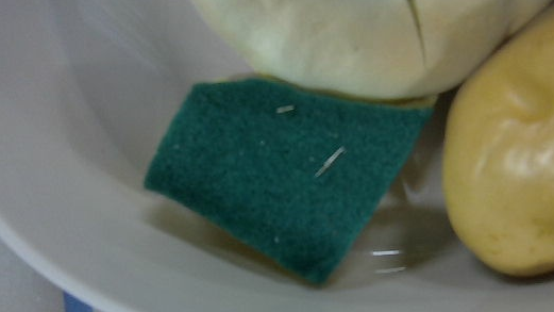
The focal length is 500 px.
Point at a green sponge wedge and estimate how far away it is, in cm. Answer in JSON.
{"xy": [283, 164], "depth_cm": 14.8}
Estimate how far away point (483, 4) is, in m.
0.130
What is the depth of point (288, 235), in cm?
15.1
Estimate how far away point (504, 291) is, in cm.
15.0
